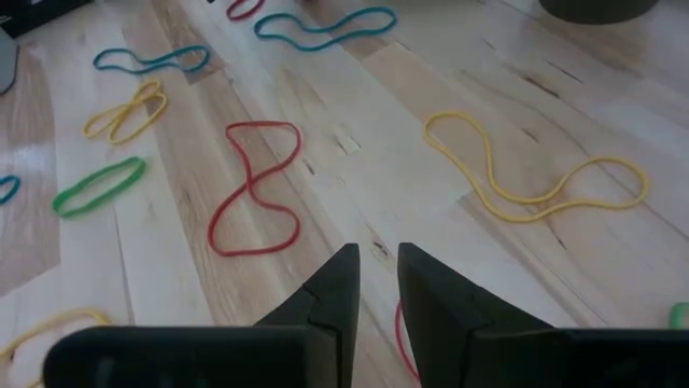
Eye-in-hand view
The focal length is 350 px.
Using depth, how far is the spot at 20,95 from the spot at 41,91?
Looks like 2.5 centimetres.
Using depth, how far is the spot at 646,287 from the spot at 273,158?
Looks like 22.1 centimetres.
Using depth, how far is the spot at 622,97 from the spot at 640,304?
Looks like 13.1 centimetres.
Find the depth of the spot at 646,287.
16.0 centimetres or so.
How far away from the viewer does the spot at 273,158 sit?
24.9 centimetres from the camera.
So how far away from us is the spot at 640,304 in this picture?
About 15.7 centimetres.
